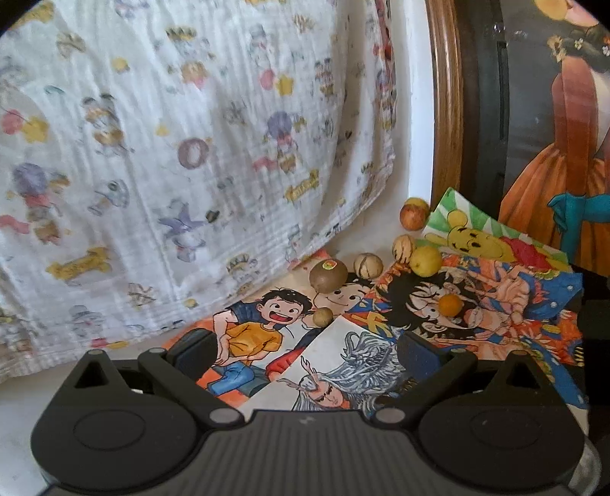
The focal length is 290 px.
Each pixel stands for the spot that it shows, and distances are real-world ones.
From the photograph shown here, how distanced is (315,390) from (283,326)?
0.118 meters

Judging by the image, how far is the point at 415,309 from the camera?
399 millimetres

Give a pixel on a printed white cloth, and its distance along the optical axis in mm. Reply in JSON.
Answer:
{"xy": [171, 152], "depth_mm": 255}

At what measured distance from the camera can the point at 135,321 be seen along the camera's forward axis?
0.288 m

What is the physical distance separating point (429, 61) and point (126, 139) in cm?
68.4

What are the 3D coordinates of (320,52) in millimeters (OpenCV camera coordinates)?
(20, -308, 325)

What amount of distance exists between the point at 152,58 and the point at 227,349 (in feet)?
1.171

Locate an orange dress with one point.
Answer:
[552, 160]

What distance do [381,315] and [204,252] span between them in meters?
0.255

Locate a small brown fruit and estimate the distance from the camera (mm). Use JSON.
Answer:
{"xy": [323, 316], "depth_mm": 374}

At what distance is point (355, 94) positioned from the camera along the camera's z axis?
0.443 meters

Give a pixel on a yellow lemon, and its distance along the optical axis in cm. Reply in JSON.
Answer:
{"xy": [425, 260], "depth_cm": 45.1}

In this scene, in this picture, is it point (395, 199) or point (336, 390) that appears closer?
point (336, 390)

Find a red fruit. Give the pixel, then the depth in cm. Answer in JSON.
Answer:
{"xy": [413, 217], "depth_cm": 61.6}

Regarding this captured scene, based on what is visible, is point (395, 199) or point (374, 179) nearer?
point (374, 179)

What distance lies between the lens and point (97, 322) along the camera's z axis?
0.835 ft

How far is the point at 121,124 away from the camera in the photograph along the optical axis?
0.682ft

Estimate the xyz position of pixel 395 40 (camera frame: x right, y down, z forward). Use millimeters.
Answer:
(212, -535, 493)

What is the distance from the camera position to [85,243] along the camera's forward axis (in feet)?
0.724

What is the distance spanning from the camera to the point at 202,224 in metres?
0.309

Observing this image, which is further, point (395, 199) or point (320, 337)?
point (395, 199)

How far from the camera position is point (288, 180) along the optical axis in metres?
0.376

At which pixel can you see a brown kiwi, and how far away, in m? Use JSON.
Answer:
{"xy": [327, 275], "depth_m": 0.429}
